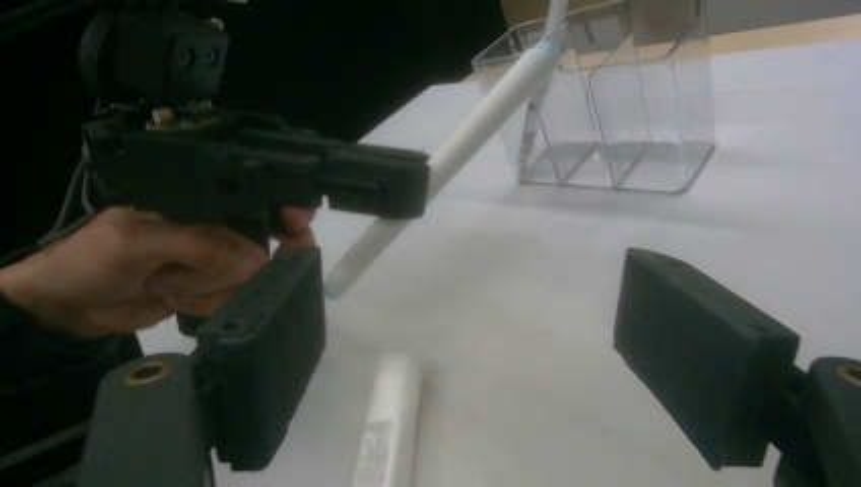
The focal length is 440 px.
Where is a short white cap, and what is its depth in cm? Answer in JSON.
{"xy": [399, 368], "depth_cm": 21.8}
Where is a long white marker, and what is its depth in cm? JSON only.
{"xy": [478, 122], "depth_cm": 17.5}
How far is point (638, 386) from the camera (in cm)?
18.6
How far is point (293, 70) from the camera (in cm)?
128.4
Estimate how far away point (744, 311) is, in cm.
7.1
